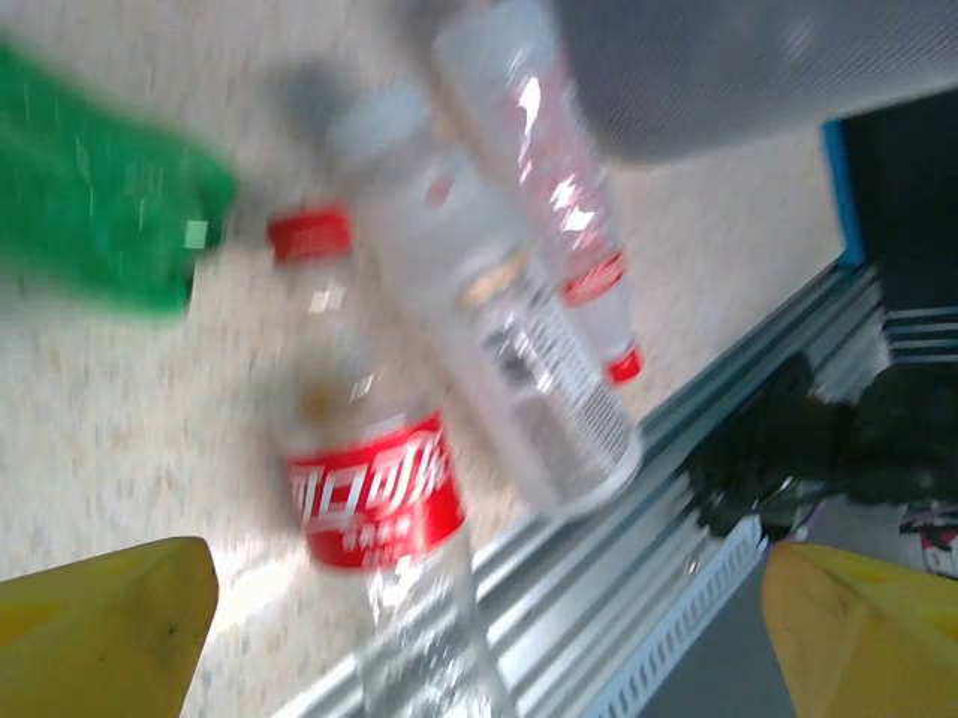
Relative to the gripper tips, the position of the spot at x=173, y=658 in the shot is lower.
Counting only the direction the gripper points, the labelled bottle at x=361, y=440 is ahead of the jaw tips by 3.7 in.
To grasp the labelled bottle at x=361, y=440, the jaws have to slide left.
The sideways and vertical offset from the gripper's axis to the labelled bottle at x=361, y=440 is 1.7 in left and 1.6 in down.
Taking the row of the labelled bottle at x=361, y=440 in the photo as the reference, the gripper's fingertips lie below it.
